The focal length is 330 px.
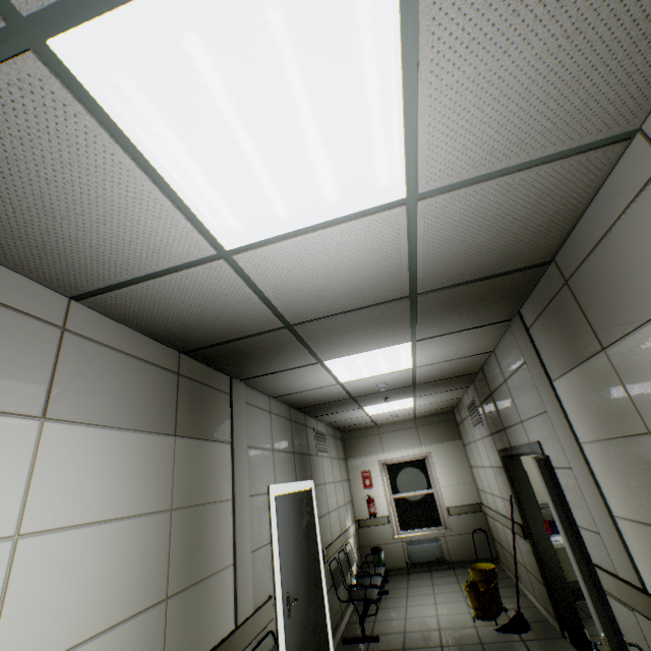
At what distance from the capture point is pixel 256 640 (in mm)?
2906

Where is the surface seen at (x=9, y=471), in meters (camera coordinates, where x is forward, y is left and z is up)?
(1.43, 1.39, -0.64)

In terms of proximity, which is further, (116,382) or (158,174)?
(116,382)

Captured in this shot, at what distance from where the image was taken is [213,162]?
4.13 feet

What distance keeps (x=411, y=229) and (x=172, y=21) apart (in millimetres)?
1314

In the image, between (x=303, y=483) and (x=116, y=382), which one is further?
(x=303, y=483)

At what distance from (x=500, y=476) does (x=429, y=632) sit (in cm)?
244

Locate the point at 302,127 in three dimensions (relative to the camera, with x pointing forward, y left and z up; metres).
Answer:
(1.19, 0.08, 0.72)

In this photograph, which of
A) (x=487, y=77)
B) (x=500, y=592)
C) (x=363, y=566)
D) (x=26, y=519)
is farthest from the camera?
(x=363, y=566)

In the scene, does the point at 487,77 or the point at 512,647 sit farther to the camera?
the point at 512,647

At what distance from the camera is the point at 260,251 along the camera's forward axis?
5.80 ft

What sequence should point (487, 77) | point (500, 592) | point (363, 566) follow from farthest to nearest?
point (363, 566) > point (500, 592) > point (487, 77)

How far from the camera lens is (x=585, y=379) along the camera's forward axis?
2.29 metres

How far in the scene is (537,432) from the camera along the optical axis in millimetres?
3344

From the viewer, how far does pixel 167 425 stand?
8.04 feet

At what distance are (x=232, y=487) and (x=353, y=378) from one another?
1.93 m

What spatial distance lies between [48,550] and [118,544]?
16.2 inches

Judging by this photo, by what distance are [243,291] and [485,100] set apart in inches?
61.0

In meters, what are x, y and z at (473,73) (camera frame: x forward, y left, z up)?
(1.11, -0.50, 0.86)

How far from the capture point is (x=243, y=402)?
3666 mm

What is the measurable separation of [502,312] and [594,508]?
1673 millimetres

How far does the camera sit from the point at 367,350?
3.40 m

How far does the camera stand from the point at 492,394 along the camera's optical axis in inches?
181
